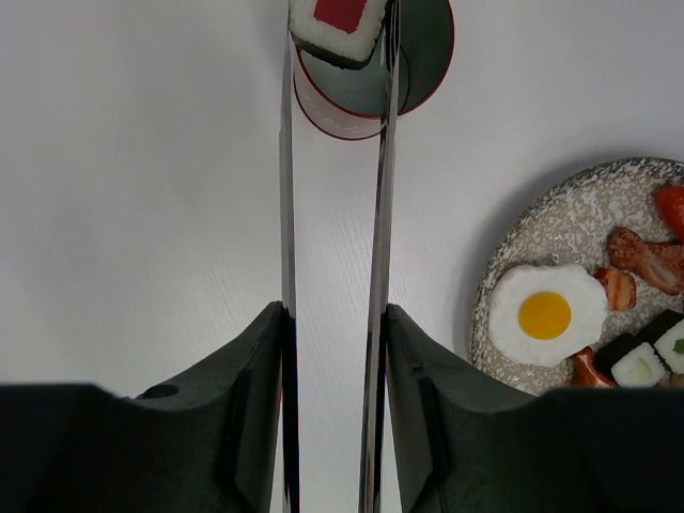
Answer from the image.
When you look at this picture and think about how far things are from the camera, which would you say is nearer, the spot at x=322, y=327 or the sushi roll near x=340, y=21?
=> The sushi roll near x=340, y=21.
